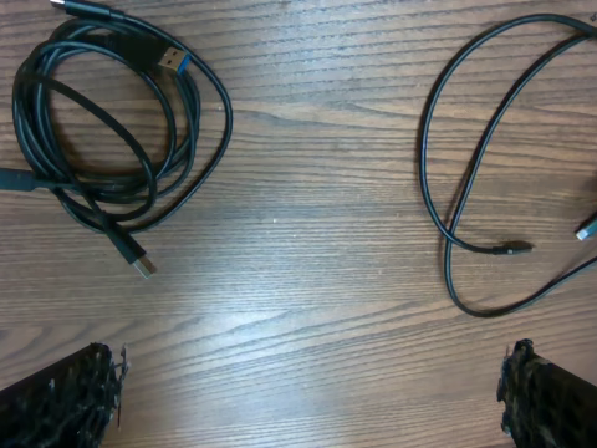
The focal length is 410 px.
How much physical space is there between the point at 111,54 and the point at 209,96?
0.059 metres

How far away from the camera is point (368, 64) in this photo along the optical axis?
266 mm

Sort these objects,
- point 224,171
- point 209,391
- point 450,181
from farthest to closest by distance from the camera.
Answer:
1. point 209,391
2. point 450,181
3. point 224,171

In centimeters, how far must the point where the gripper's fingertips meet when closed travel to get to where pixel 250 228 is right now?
21.1

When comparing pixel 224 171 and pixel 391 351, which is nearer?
pixel 224 171

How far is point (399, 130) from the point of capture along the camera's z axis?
0.286m

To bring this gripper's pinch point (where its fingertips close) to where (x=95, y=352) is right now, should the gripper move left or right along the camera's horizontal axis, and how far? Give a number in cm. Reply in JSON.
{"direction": "left", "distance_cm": 4.8}

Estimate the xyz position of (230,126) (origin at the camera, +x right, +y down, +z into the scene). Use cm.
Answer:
(-4.4, -6.4, 26.8)

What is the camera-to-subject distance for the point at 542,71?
0.281 metres

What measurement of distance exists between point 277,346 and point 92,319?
0.480 feet

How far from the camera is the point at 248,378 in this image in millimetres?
354

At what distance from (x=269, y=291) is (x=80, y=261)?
13.9 cm

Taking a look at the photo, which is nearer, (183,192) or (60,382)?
(60,382)

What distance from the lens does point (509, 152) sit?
0.992ft

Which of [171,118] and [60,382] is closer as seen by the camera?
[60,382]

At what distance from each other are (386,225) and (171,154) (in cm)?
16.5

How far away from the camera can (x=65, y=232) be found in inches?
11.21

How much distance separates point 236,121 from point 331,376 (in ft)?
0.779

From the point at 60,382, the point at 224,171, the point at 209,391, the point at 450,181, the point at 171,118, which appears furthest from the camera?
the point at 209,391

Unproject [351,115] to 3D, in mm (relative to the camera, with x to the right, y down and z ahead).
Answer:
(37, -75, 278)

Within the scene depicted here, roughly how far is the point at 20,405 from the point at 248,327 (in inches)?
10.64

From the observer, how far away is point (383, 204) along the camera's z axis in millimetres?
306

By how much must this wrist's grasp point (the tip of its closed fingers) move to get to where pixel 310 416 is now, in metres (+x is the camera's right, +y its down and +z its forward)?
(0.008, 0.148, 0.285)

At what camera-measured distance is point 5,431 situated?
6.6cm

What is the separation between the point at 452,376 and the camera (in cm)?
38.4

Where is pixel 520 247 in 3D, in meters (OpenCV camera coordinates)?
(0.189, 0.020, 0.335)

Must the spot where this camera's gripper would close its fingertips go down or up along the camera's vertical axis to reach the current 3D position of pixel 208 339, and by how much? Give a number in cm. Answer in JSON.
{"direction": "down", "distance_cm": 6.0}
